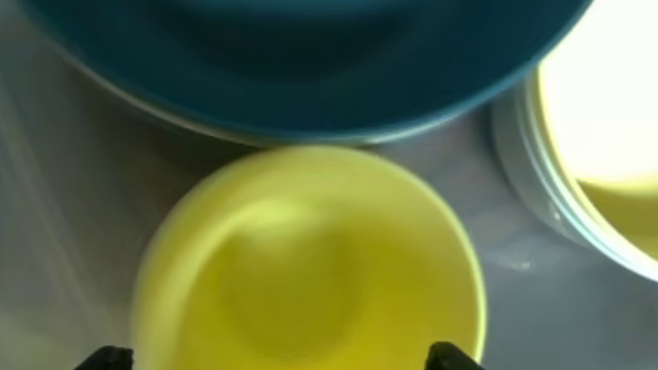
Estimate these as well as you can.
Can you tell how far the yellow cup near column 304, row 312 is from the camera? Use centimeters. 19.9
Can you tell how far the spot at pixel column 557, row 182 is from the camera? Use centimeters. 20.0
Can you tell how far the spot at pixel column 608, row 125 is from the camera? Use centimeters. 25.1
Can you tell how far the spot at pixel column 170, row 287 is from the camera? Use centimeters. 15.0
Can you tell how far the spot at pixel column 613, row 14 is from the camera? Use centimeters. 23.8
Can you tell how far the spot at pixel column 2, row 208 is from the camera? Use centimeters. 21.2
